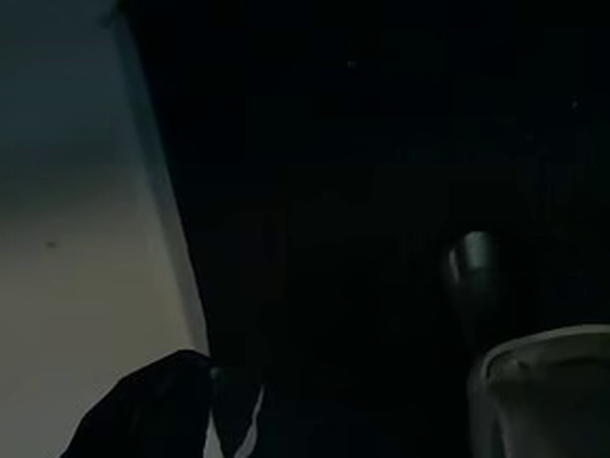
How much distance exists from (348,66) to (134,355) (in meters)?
0.280

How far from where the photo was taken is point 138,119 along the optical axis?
66.3 centimetres

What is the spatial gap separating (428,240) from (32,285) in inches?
12.24

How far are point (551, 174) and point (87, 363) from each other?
0.389m

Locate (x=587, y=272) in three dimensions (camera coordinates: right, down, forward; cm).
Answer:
(21.2, 3.2, 62.9)

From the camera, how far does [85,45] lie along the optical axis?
0.660 meters

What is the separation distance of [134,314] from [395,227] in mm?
215

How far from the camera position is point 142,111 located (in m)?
0.661

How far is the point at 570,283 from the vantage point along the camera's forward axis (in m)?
0.633

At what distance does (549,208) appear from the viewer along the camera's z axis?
24.62 inches

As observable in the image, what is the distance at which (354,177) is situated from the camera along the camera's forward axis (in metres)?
0.644

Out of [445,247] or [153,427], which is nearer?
[153,427]

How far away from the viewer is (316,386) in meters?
0.675

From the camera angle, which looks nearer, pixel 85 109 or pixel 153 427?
pixel 153 427

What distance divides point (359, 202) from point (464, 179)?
81 millimetres

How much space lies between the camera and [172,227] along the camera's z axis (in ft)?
2.204

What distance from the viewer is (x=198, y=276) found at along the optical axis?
2.214ft

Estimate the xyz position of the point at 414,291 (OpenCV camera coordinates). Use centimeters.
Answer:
(8.3, 4.7, 65.1)

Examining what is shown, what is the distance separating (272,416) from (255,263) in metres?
0.124

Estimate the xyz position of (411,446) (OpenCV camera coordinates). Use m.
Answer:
(0.085, 0.171, 0.672)
